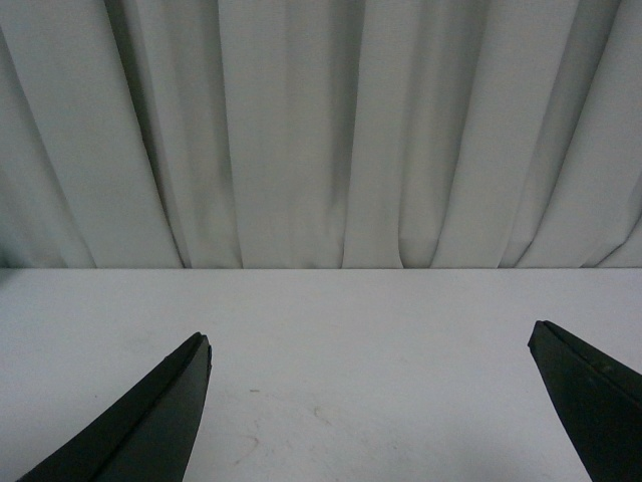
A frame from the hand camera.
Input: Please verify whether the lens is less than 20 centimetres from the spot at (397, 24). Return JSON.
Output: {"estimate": false}
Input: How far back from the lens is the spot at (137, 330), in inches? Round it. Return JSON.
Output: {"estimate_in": 19}
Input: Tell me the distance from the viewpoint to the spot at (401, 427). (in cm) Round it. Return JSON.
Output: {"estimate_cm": 37}
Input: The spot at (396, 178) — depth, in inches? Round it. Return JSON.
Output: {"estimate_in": 19}
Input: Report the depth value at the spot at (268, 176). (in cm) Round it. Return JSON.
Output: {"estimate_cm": 48}
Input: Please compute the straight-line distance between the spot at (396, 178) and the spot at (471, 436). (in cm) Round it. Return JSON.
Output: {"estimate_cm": 29}
